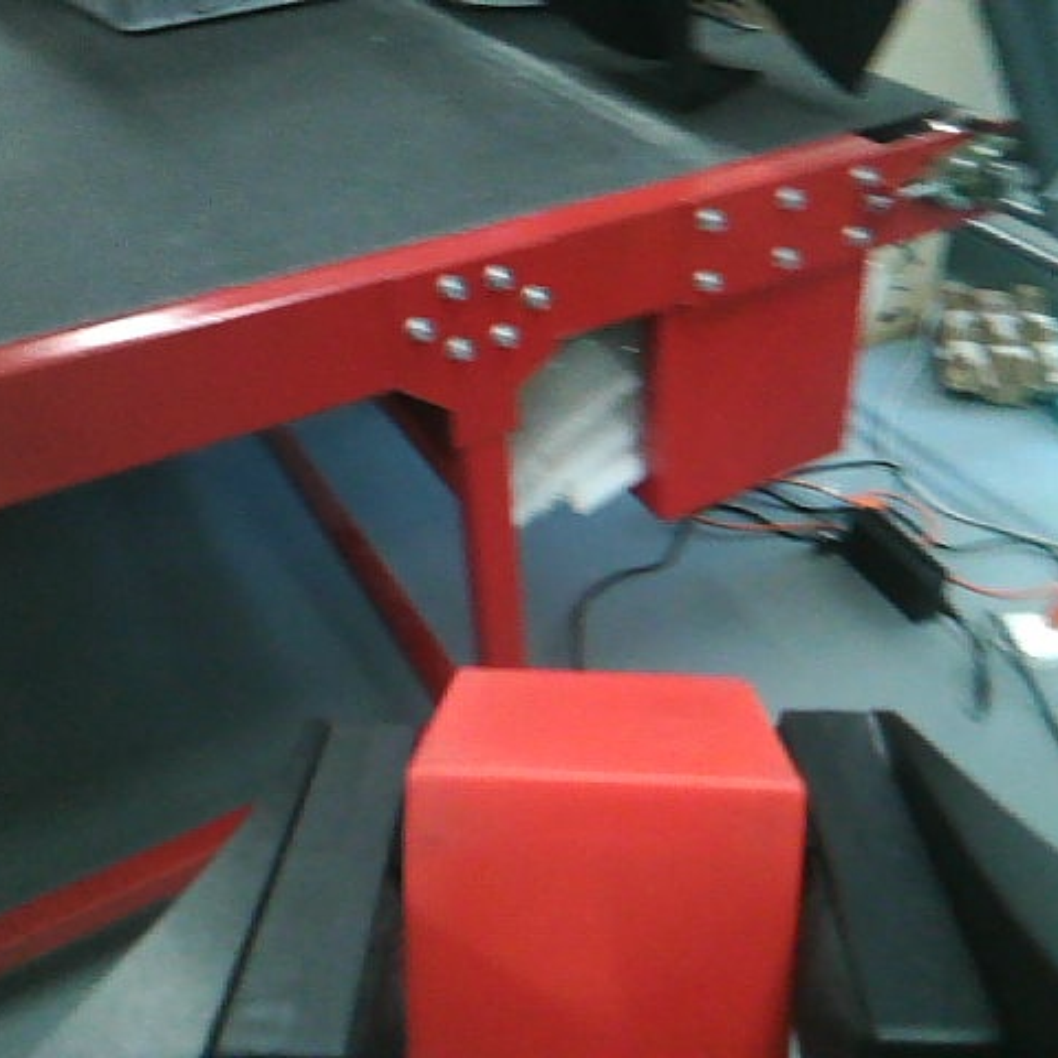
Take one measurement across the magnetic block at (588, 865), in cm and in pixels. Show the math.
True size ≈ 3.5 cm
Endpoints: (403, 862), (802, 869)
Apparent size = √((802 - 403)² + (869 - 862)²) = 399 px
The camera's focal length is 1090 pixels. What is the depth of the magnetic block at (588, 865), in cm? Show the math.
Depth = focal length · true size / apparent size = 1090 · 3.5 / 399 = 9.6 cm
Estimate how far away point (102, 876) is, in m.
1.202
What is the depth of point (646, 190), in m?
0.913
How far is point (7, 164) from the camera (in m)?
0.964
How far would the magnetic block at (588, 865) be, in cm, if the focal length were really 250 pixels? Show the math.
Depth = focal length · true size / apparent size = 250 · 3.5 / 399 = 2.2 cm
